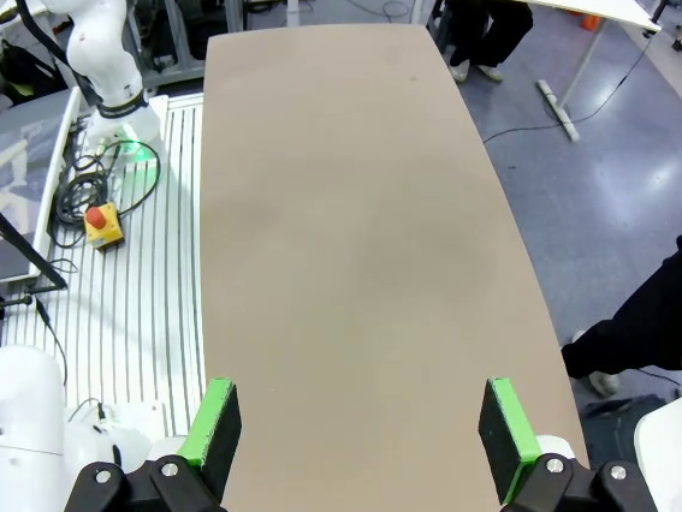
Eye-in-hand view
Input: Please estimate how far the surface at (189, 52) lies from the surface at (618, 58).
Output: 312.0 centimetres.
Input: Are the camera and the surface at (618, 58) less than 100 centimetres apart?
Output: No.
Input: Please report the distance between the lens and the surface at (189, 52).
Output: 202.5 centimetres.
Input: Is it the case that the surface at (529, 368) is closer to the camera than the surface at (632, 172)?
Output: Yes.
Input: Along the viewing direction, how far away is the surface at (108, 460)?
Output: 50.8 centimetres.
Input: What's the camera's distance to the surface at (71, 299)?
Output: 83.1 centimetres.
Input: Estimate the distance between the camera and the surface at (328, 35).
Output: 106.1 centimetres.
